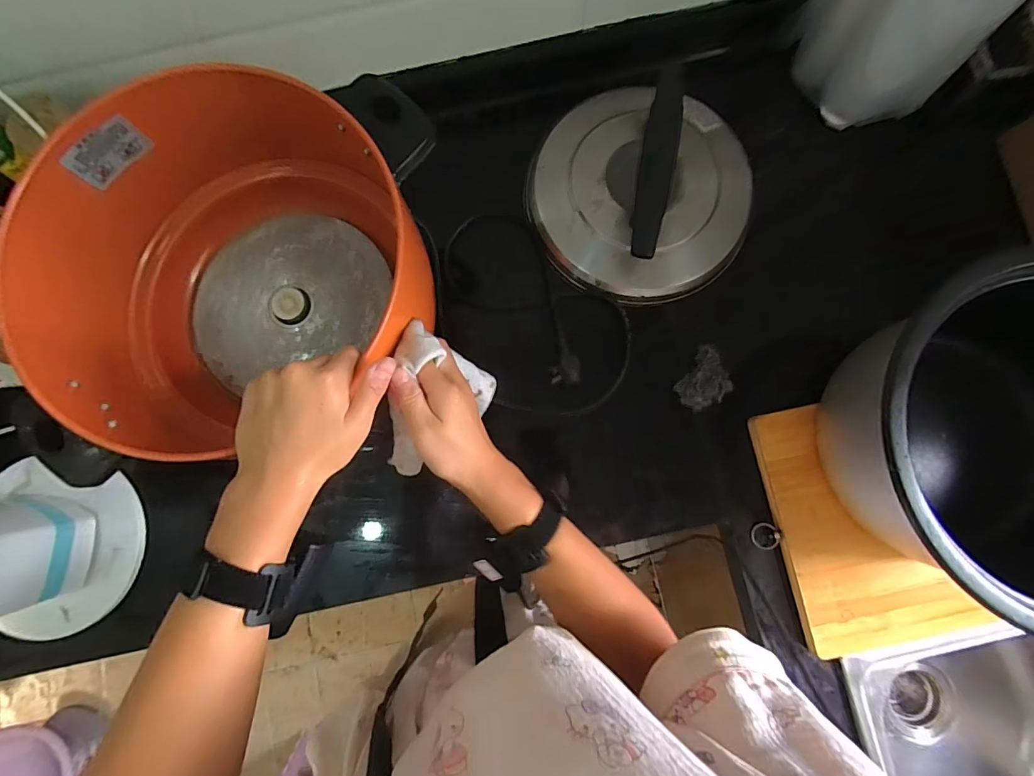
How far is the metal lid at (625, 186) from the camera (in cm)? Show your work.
Opposite edges: (663, 72), (663, 301)
Actual size ≈ 27.4 cm
Apparent size = 301 - 72 = 229 px
Focal length ≈ 440 px
Distance = focal length × actual size / apparent size = 440 × 27.4 / 229 = 52.6 cm
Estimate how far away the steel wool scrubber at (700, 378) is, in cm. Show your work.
Opposite edges: (718, 350), (682, 405)
Actual size ≈ 8.0 cm
Apparent size = √((718 - 682)² + (405 - 350)²) = 66 px
Distance = focal length × actual size / apparent size = 440 × 8.0 / 66 = 53.3 cm
